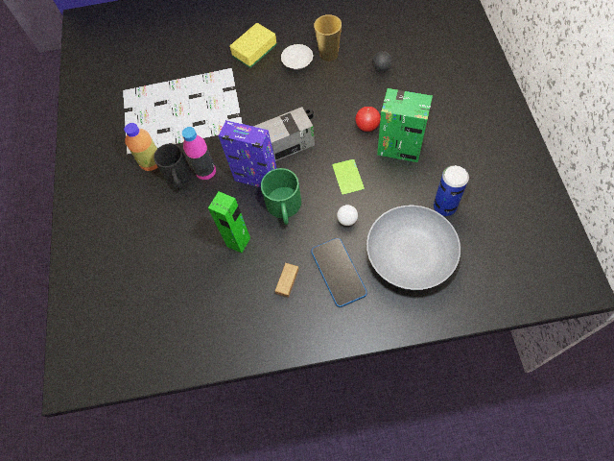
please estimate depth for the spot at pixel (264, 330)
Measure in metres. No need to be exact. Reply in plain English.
The camera is separated from the spot at pixel (264, 330) by 1.1 m.
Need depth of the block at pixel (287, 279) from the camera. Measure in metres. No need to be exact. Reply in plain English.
Along the camera's viewing axis, the block at pixel (287, 279) is 1.1 m out.
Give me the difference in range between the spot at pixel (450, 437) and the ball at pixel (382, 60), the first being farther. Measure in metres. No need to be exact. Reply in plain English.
The spot at pixel (450, 437) is more remote from the camera than the ball at pixel (382, 60) by 0.2 m.
